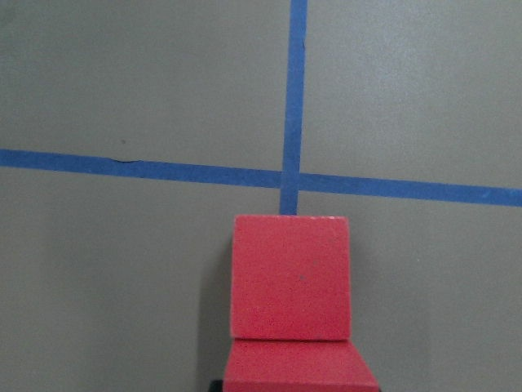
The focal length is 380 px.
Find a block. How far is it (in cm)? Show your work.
Pixel: (290, 260)
Endpoints: (290, 216), (290, 339)
Size in pixels = 339 − 216 = 123 px
Physical size ≈ 5.0 cm
Distance from the camera = focal length × physical size ÷ size in pixels = 380 × 5.0 ÷ 123 = 15.4 cm
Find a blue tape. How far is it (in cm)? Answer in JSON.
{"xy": [292, 124], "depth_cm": 21.8}
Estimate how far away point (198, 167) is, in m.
0.21
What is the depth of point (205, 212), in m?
0.21
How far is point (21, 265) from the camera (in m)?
0.21
